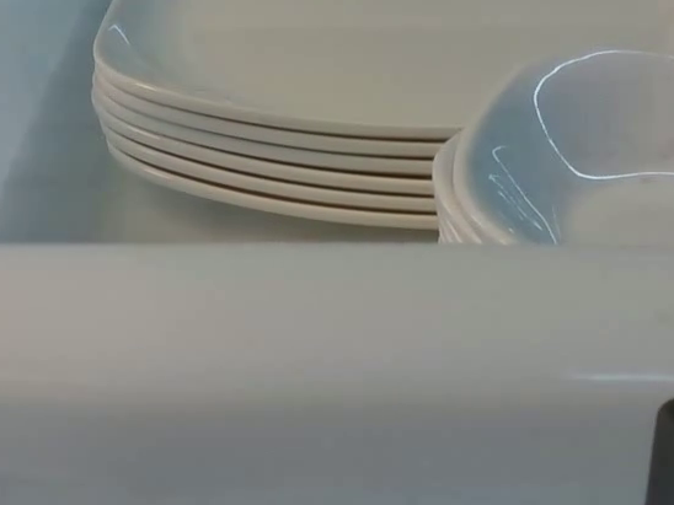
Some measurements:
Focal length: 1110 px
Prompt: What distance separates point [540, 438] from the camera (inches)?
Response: Point [540, 438] sits about 5.1 inches away.

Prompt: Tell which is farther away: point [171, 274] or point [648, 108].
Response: Point [648, 108] lies farther out.

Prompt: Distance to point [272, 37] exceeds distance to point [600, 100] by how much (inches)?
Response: 5.1 inches, approximately.

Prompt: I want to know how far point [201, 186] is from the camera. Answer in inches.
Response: I'd say 14.7 inches.

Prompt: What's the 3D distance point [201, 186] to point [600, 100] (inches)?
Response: I get 5.4 inches.

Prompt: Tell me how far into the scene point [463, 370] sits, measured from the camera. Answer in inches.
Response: It's roughly 5.1 inches from the lens.

